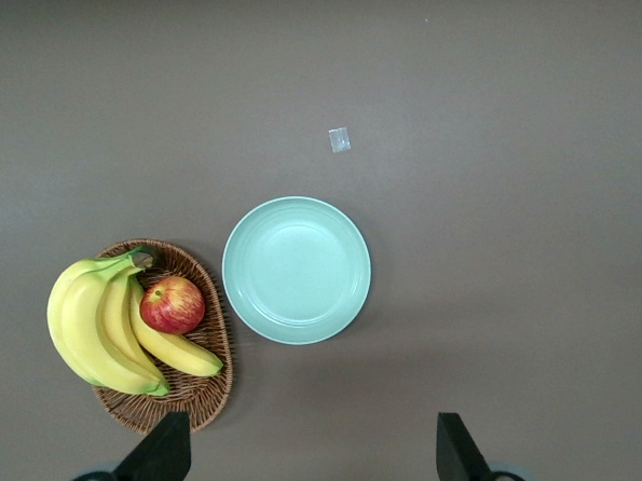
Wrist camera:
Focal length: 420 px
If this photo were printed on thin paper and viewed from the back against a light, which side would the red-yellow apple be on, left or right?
right

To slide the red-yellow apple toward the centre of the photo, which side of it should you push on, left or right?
left

